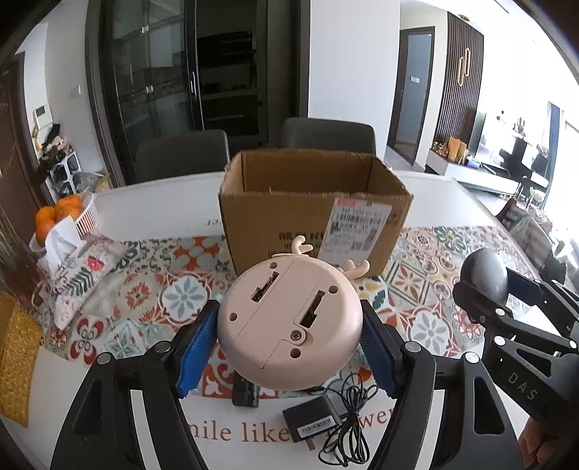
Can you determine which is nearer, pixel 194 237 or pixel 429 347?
pixel 429 347

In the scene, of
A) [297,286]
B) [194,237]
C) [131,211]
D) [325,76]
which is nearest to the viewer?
[297,286]

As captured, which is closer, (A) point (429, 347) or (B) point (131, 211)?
(A) point (429, 347)

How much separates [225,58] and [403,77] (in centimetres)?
276.5

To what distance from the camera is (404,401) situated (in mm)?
46

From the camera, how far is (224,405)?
20.6 cm

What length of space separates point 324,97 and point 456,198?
1.039m

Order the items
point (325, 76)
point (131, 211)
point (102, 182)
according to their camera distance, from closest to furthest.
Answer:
point (131, 211), point (325, 76), point (102, 182)

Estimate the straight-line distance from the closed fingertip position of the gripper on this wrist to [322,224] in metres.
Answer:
0.149

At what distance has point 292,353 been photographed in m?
0.084

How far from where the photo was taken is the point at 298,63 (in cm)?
102.5

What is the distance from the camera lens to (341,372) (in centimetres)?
23.9

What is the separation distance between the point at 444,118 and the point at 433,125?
189 millimetres

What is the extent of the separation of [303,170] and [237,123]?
3.125 m

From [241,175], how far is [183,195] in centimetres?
27.1

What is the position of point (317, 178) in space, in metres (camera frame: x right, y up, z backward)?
(0.052, 0.117, -0.369)

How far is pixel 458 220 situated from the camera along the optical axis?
476mm

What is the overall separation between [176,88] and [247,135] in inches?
80.36

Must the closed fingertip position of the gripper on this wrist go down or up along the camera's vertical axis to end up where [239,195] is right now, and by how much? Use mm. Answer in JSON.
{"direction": "up", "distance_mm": 88}

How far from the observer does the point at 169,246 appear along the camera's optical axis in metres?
0.400

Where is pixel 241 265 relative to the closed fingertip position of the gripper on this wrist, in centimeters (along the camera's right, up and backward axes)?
(-6.4, 0.8, -17.9)

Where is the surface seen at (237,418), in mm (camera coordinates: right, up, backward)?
(-57, -199, -195)

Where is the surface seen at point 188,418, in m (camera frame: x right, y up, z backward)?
(-0.118, -0.207, -0.187)

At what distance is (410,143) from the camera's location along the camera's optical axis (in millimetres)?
3224

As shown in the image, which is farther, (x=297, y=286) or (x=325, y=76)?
(x=325, y=76)

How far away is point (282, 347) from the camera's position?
8.4 centimetres

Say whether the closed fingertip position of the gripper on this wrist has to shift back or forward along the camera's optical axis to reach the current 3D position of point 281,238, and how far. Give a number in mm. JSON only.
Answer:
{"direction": "forward", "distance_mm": 144}
